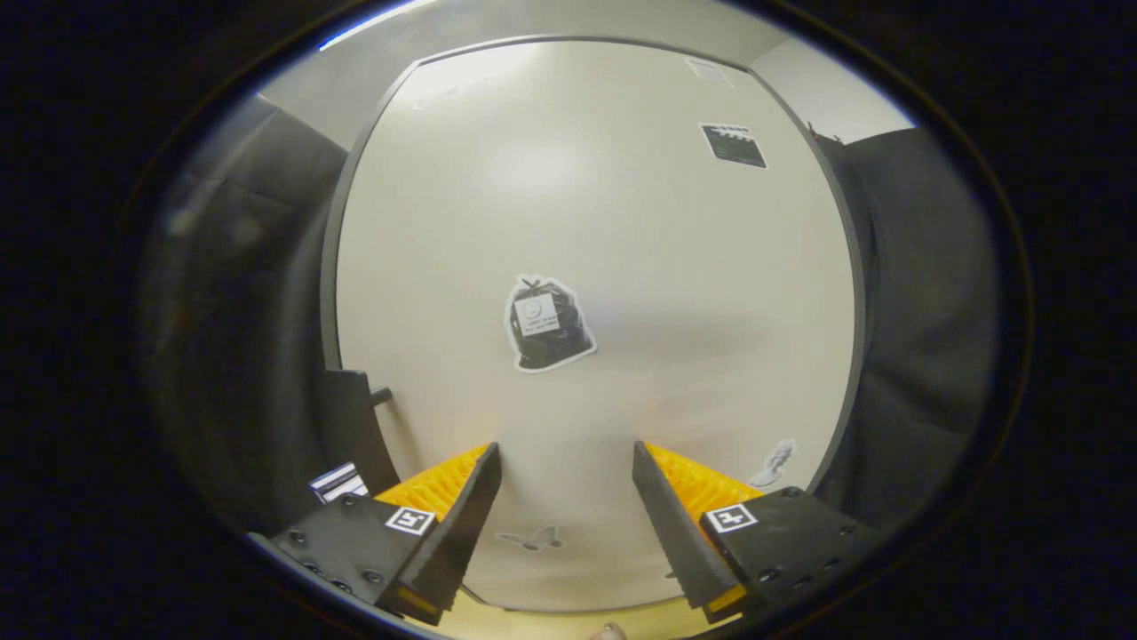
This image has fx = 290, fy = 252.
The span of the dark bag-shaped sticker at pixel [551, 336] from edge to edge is 3.9cm.
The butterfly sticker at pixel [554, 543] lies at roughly 15.2cm from the camera.
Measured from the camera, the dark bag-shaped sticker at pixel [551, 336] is 14.5cm away.
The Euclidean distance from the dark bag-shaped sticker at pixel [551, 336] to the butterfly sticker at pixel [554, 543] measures 16.8cm.
